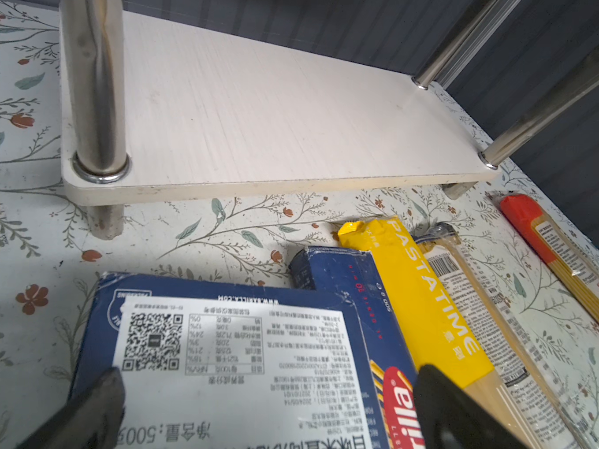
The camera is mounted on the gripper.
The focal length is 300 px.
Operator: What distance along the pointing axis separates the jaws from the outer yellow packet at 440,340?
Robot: 11.4 centimetres
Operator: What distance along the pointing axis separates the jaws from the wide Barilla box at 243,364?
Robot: 2.9 centimetres
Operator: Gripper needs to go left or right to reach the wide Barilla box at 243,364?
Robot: left
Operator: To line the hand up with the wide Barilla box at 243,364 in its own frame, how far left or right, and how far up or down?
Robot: 1.0 centimetres to the left; 2.8 centimetres down
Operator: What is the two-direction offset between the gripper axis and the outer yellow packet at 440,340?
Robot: 14.6 centimetres to the right; 11.2 centimetres down
